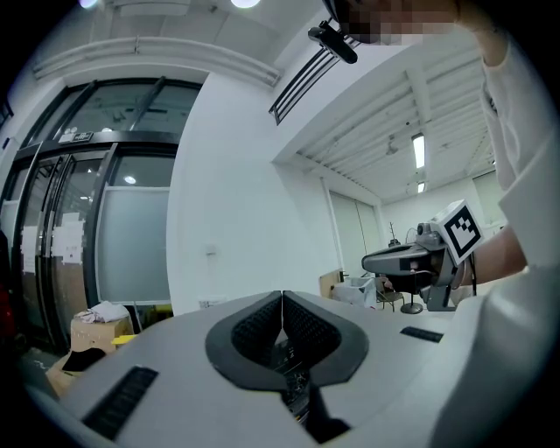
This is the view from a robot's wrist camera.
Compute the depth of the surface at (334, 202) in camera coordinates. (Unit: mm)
Approximately 2943 mm.
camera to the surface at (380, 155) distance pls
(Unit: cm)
Approximately 207.2 cm.
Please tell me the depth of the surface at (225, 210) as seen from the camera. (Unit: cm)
Approximately 126.0 cm.
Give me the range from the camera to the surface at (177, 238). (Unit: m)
Approximately 0.959 m.
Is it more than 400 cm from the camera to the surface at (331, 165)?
No.
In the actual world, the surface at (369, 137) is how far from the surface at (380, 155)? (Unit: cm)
Approximately 71.3 cm.
